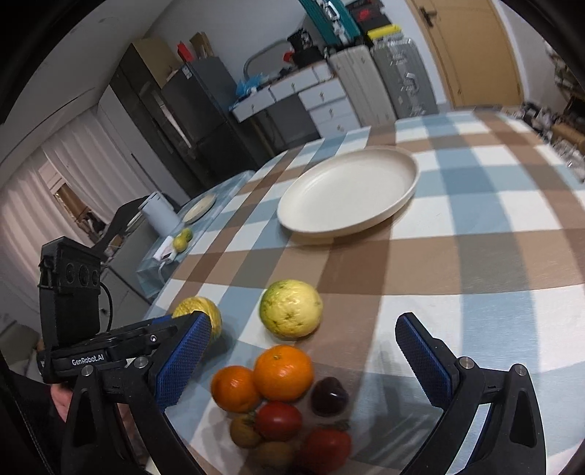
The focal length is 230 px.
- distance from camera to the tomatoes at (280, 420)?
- 11.3 centimetres
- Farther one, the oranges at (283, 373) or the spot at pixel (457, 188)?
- the spot at pixel (457, 188)
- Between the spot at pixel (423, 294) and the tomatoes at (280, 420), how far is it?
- 13.9 centimetres
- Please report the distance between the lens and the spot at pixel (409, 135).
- 36.0 centimetres
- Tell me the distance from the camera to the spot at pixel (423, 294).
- 15.6 centimetres
